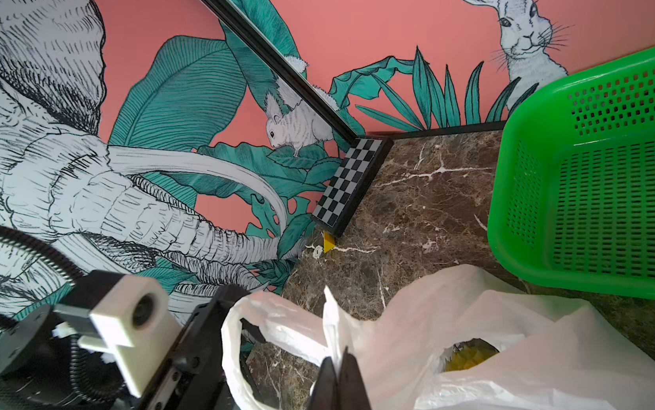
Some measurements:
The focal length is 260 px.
From where the picture was taken, the spot at <117, 181> is about 59.0 cm away.
Measured from the camera, the spot at <424, 135> is 67.1 cm away.
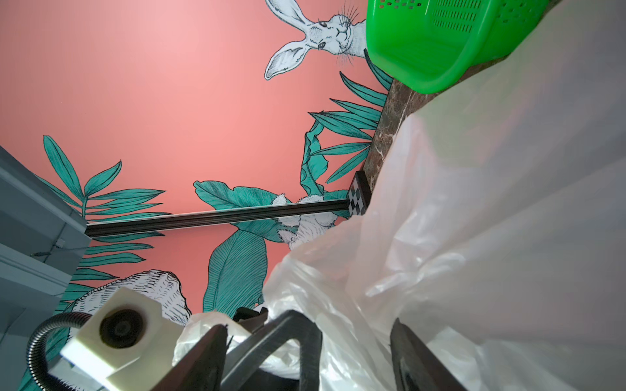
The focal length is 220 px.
From where the picture was taken, the spot at <418, 321> is about 11.1 cm away.
Measured from the camera, the spot at <255, 50> is 45.6 cm away.
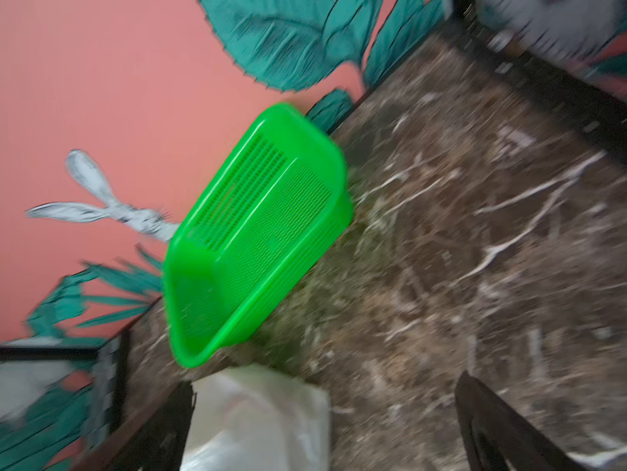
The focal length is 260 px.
From where the picture was taken, the spot at <104, 273> is about 62.5 cm away.
Measured from the camera, the spot at <216, 195> is 51.3 cm away.
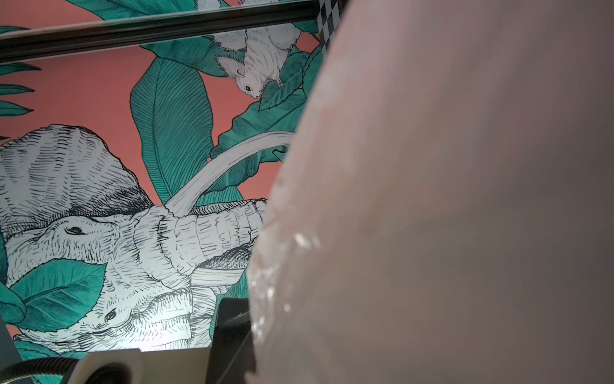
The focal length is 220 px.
From where the picture was taken, the spot at <96, 158> is about 53.6 cm away.
Measured from the camera, the spot at <235, 252> is 61.2 cm away.
